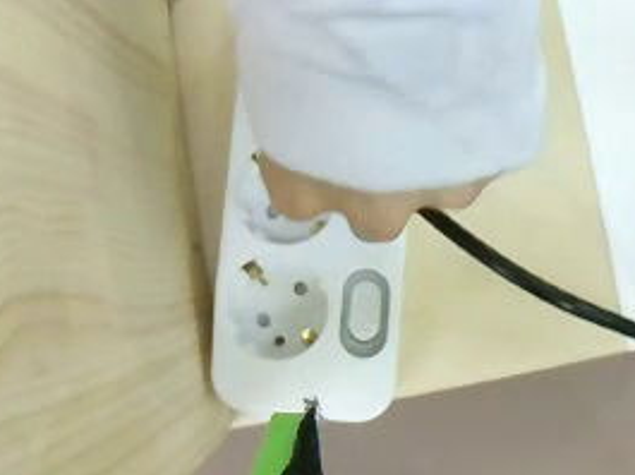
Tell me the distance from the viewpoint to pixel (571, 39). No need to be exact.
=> 35 centimeters
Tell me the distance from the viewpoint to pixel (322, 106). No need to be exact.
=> 23 centimeters
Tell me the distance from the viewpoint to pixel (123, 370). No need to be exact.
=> 24 centimeters
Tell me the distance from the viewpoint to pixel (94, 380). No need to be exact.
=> 22 centimeters
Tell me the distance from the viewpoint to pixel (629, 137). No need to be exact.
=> 34 centimeters
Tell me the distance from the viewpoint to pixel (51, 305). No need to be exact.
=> 20 centimeters
